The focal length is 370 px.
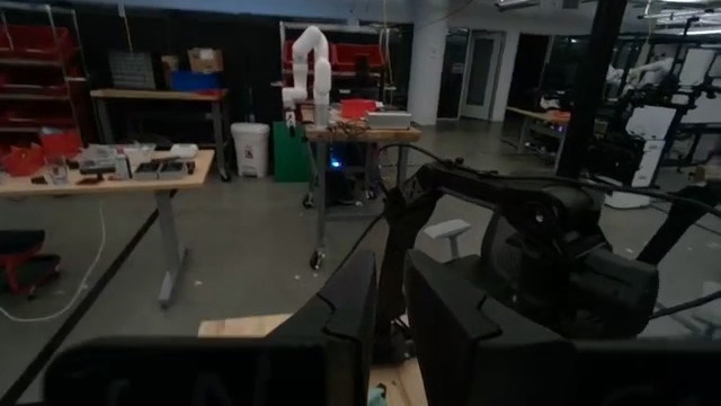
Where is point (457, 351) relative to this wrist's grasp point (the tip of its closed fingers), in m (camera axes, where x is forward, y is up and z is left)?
(-0.043, -0.007, -0.007)

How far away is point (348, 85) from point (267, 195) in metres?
1.543

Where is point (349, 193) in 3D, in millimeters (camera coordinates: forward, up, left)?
(3294, 117, 118)

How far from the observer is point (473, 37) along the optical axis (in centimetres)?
661.8

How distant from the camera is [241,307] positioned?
7.649 ft

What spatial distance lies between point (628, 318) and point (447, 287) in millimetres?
369

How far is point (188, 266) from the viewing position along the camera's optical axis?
273.9 cm

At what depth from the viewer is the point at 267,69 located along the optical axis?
4.923 m

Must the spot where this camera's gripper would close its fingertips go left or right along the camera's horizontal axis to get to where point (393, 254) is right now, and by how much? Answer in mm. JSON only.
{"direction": "right", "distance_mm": 45}

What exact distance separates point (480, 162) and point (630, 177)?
1.801 metres

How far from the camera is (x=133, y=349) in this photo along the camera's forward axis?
0.035m

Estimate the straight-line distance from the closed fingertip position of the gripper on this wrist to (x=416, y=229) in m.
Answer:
0.518

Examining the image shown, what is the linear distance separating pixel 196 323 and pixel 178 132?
335.9cm

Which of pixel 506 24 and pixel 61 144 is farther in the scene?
pixel 506 24

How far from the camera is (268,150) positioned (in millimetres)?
4866

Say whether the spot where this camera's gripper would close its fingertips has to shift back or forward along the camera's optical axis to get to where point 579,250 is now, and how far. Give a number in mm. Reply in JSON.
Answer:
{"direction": "forward", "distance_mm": 271}

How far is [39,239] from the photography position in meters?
2.348

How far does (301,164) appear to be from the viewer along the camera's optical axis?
4.521m

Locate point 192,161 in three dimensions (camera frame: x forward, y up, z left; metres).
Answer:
(2.339, 0.287, 1.101)

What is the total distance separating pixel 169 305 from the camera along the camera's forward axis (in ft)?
7.623

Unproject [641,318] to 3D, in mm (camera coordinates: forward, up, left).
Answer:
(351, -109, -272)

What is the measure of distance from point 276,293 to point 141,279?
3.260 feet

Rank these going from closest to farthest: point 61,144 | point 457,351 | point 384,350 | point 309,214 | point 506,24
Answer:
point 457,351
point 384,350
point 61,144
point 309,214
point 506,24

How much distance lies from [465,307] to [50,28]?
554.9 centimetres

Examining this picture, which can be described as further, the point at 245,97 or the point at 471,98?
the point at 471,98

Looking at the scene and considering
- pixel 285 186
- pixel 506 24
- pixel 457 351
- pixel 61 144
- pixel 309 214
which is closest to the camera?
pixel 457 351

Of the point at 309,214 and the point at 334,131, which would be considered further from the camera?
the point at 309,214
